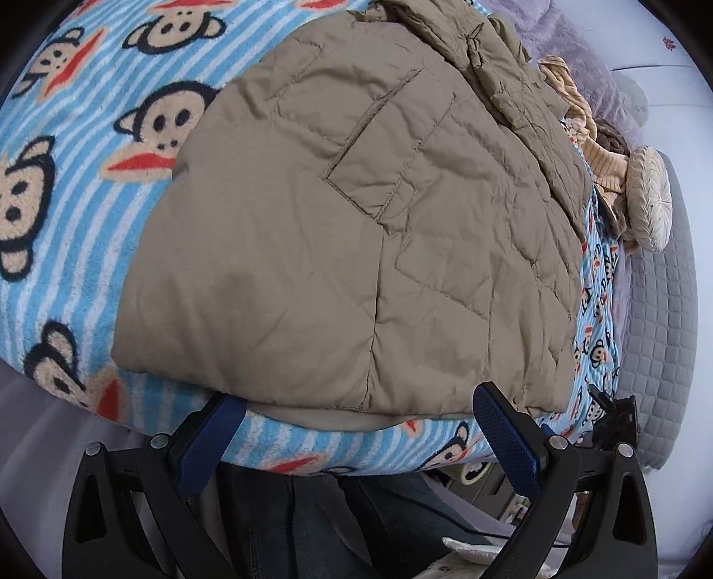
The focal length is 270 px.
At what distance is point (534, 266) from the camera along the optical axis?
237 millimetres

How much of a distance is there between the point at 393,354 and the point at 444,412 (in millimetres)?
61

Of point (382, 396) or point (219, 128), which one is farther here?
point (382, 396)

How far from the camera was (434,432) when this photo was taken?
182 mm

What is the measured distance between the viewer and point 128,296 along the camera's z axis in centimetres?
7.2

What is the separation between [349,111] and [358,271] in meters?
0.09

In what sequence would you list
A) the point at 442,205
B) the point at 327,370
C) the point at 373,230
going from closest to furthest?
the point at 327,370, the point at 373,230, the point at 442,205

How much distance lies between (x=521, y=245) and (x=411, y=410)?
0.547 ft

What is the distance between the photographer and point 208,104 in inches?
4.19

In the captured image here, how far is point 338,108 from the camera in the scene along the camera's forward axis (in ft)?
0.40

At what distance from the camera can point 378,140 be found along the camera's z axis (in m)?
0.13

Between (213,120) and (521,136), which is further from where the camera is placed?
(521,136)

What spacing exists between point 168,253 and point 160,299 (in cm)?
1.6

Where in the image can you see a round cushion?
[651, 196]

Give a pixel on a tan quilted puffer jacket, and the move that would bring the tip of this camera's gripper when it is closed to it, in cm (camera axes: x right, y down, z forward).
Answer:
(357, 214), offset (-0.1, -8.0, 0.2)

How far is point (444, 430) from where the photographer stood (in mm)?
190

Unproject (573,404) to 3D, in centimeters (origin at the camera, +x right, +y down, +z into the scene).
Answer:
(46.5, 21.5, 43.3)

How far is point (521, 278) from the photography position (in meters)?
0.20

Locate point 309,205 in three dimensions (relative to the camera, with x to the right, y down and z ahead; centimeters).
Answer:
(-2.2, -4.4, 11.5)

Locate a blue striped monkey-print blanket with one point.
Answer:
(67, 201)
